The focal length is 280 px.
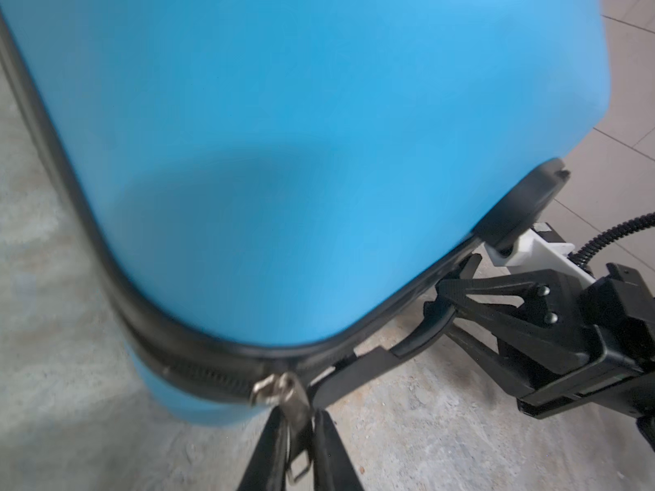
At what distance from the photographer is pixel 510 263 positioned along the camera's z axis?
0.237 meters

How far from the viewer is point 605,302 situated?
7.27 inches

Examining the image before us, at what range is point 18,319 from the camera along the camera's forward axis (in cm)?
14.0

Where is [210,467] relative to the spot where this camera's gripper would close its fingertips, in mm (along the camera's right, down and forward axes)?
(-51, 53, 42)

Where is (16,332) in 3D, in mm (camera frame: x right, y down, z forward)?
(-176, 46, 135)

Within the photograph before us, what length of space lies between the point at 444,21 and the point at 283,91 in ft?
0.120

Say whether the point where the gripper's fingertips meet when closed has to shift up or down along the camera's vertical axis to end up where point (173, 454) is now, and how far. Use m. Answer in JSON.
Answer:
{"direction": "down", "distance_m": 0.046}

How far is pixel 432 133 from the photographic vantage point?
6.6 cm

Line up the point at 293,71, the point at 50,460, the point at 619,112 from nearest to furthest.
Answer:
the point at 293,71 → the point at 50,460 → the point at 619,112

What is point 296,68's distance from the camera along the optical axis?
1.86 inches

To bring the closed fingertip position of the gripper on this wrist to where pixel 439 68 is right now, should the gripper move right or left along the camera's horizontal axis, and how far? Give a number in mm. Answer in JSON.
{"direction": "right", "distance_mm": 33}

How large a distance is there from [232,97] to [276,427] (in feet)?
0.254

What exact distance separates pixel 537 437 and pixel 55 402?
340 millimetres

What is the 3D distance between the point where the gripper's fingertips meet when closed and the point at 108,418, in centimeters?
11.4

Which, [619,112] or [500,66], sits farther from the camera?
[619,112]

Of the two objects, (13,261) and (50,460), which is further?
(13,261)

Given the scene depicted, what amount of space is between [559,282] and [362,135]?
0.215 meters

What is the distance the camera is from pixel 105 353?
0.483 feet

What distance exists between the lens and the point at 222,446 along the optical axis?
0.462 ft

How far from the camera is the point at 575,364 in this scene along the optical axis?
17.8 centimetres

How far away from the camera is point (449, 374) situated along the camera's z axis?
0.245 metres

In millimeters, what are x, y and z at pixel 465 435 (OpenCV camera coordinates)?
(102, 133, 212)

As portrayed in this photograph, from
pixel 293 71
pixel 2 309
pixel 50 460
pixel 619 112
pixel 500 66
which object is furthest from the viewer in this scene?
pixel 619 112

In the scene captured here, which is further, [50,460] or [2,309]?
[2,309]

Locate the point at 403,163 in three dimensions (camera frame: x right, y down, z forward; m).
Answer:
(0.016, -0.016, 0.063)

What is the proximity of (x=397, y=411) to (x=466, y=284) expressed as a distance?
102mm

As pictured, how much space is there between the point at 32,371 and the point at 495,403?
32.7 centimetres
